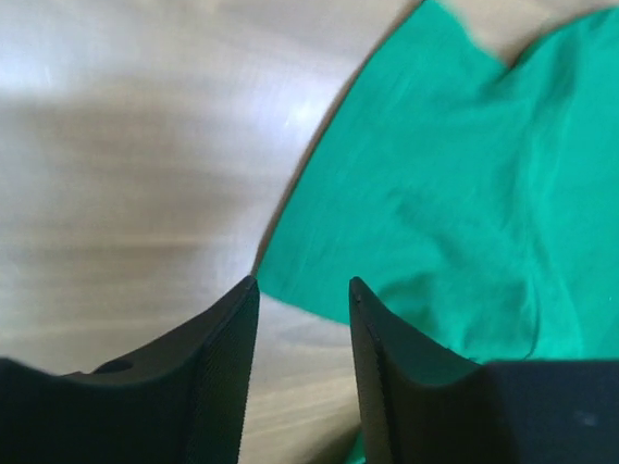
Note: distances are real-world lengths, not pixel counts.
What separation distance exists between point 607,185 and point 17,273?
365mm

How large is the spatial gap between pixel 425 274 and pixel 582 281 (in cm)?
17.2

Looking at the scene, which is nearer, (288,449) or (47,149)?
(47,149)

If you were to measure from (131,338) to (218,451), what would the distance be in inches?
4.38

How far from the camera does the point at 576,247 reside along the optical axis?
1.009 feet

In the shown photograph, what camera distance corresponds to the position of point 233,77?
0.585 ft

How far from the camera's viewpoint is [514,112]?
0.766 feet

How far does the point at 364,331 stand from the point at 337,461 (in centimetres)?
19.5

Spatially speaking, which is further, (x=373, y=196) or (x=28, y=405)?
(x=373, y=196)

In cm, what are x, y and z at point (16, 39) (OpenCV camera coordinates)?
(-9.9, -6.5, 14.5)

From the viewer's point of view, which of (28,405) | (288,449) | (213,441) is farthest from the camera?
(288,449)

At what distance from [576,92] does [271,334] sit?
0.731 feet

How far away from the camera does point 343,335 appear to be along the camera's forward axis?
9.25 inches

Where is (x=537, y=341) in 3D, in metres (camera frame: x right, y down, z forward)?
(0.119, 0.057, 0.217)

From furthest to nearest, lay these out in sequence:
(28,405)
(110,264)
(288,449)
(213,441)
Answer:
(288,449)
(110,264)
(213,441)
(28,405)

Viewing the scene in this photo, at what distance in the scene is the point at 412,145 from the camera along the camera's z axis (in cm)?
21.6

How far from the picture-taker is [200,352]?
0.271 feet

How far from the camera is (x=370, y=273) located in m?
0.226

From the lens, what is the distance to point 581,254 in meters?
0.312

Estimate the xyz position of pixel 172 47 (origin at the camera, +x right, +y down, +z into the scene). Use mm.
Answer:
(-53, -72, 166)

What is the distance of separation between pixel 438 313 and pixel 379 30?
14.6 cm

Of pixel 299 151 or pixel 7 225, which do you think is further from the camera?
pixel 299 151

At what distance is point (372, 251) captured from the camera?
223 mm
